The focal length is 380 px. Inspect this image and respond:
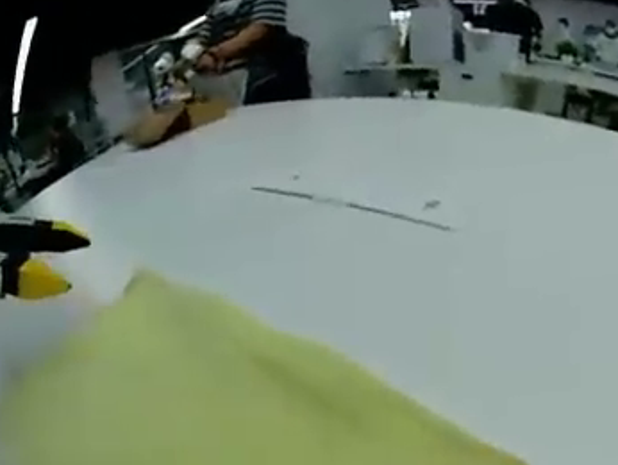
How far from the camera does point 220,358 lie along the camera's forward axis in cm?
23.1

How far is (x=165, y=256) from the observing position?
400 mm

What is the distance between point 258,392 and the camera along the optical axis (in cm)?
19.9

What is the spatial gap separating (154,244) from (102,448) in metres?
0.280

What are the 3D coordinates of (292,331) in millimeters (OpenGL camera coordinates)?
(-12, -65, -245)

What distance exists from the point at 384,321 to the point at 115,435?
0.195m

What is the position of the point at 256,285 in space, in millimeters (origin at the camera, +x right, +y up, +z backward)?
(-43, -41, -303)

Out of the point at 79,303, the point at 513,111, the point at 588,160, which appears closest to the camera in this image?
the point at 79,303

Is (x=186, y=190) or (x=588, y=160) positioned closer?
(x=588, y=160)

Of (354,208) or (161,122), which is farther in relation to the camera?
(161,122)

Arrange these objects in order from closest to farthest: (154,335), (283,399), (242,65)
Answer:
(283,399) → (154,335) → (242,65)

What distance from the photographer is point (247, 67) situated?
1444 millimetres

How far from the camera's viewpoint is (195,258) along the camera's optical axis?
0.374m

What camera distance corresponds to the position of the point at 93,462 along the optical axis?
18.1cm

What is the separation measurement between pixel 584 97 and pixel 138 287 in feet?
16.300

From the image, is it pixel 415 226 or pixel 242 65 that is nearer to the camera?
pixel 415 226

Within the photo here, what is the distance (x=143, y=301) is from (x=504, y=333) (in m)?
0.300

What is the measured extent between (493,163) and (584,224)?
18.2cm

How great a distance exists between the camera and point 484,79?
192.8 cm

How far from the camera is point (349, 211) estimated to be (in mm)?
387

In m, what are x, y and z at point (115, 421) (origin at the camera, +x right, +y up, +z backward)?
(-0.136, -0.111, -0.206)

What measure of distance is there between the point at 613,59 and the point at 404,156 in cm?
568.8

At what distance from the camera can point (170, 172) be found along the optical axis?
75.2 centimetres
